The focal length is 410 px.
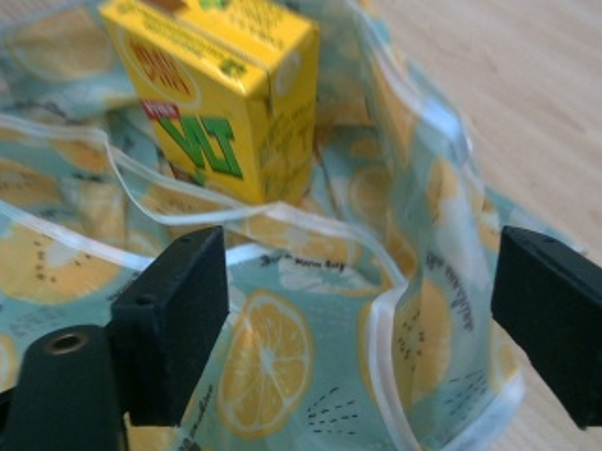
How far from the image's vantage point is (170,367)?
0.068 metres

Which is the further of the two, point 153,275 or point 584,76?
point 584,76

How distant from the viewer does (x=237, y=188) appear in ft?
0.622

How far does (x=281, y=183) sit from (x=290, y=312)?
0.060m

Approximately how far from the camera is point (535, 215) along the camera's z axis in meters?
0.225

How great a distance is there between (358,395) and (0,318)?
0.147 metres

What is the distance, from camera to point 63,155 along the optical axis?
0.226m

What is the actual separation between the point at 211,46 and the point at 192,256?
8.1 centimetres

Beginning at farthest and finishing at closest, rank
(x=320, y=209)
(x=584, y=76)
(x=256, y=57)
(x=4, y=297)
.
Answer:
(x=584, y=76) → (x=320, y=209) → (x=4, y=297) → (x=256, y=57)

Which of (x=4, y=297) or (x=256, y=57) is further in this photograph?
(x=4, y=297)

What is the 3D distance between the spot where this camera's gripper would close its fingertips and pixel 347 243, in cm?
9.1

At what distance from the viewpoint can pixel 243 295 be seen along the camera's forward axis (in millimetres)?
191

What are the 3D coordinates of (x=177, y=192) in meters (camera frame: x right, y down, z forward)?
(-0.063, -0.017, 0.213)

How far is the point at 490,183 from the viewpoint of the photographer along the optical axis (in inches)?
9.27

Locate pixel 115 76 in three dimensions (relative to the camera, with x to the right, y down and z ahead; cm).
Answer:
(-10.1, -8.2, 22.9)

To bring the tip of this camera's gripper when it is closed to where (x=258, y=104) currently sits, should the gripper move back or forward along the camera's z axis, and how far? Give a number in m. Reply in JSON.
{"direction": "forward", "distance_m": 0.027}

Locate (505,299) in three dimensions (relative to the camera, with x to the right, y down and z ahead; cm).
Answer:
(4.6, 1.7, 9.0)

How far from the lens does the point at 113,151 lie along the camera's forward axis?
0.750 feet

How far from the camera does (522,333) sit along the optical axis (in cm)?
8.4

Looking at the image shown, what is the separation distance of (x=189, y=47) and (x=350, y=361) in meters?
0.131

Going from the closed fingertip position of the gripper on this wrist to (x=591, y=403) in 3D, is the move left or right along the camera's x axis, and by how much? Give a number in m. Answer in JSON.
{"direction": "right", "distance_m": 0.033}

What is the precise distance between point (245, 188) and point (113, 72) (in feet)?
0.365

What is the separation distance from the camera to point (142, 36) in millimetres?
134

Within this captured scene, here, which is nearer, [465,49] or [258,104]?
[258,104]

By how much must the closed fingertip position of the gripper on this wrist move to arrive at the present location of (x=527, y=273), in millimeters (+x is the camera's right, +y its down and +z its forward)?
(31, 4, -30)

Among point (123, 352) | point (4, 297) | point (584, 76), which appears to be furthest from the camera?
point (584, 76)

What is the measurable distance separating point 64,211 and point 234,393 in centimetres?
13.1
